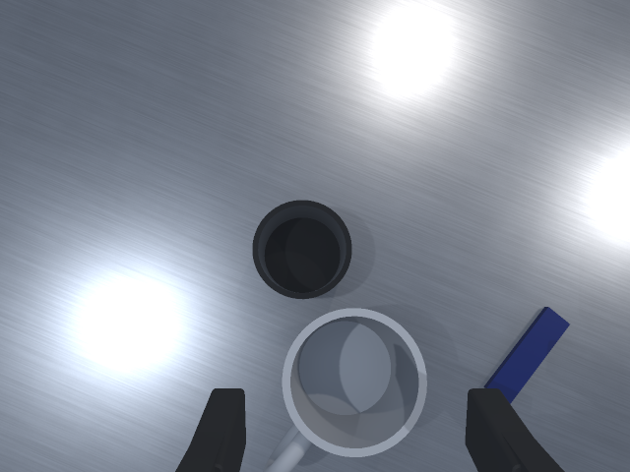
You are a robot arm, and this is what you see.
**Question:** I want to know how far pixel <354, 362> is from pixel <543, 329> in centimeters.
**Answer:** 12.4

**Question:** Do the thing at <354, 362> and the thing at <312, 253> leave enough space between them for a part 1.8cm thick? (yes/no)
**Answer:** no

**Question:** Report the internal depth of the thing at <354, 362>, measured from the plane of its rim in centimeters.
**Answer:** 6.4

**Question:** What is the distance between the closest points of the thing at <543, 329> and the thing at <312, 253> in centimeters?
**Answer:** 11.6

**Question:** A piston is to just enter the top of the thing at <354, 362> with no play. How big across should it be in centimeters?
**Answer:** 6.6

